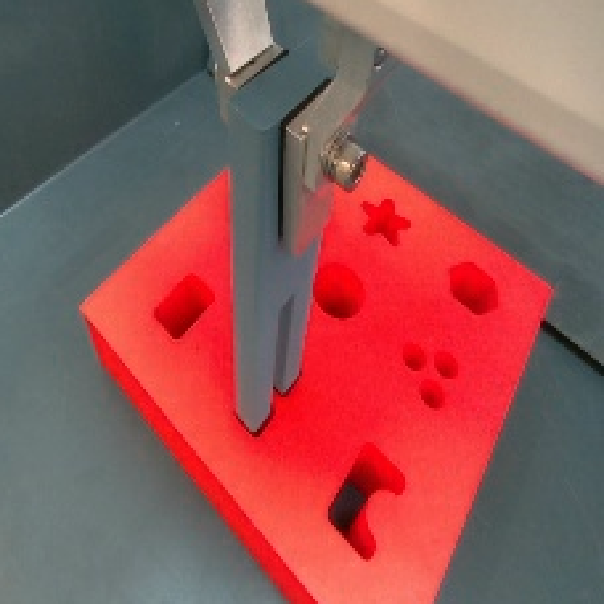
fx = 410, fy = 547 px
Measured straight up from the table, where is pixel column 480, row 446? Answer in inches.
1.9 in

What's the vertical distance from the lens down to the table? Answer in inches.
10.4 in

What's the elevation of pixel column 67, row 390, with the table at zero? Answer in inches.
0.0 in

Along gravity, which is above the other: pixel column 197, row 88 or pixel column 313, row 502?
Pixel column 313, row 502

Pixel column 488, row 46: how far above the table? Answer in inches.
9.2 in

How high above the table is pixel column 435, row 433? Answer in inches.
1.9 in

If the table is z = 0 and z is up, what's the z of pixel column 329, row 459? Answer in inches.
1.9 in

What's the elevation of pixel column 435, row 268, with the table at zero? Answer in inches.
1.9 in

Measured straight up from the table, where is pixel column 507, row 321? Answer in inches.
1.9 in

